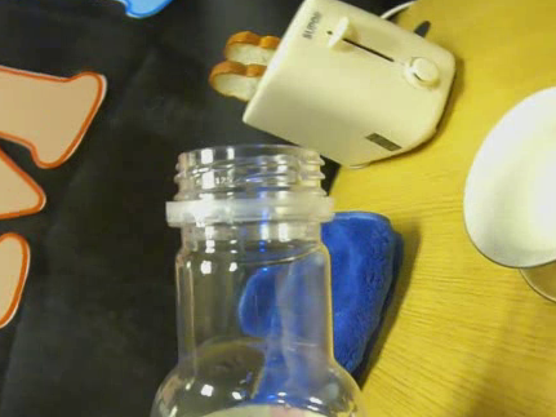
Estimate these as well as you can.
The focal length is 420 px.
The nearer to the camera, of the spot at pixel x=173, y=96 and the spot at pixel x=218, y=189, is the spot at pixel x=218, y=189.
As for the spot at pixel x=474, y=253 and the spot at pixel x=382, y=284, the farther away is the spot at pixel x=382, y=284.
Measured from the camera, the spot at pixel x=252, y=271 is 93 mm away.
